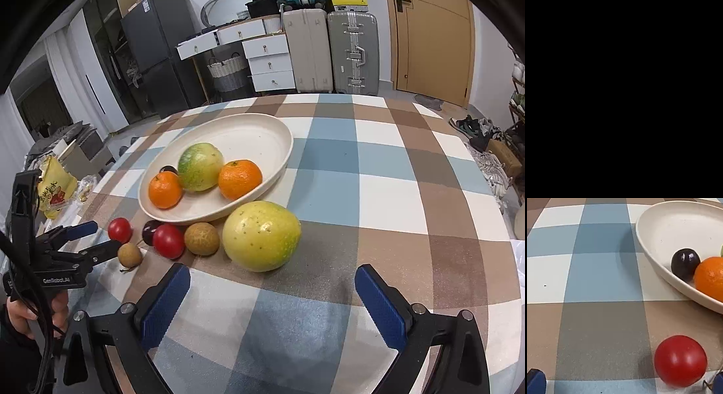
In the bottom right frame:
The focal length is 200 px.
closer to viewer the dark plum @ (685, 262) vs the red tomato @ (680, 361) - The red tomato.
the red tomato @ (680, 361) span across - 3 cm.
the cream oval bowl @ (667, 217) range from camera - 24 cm.
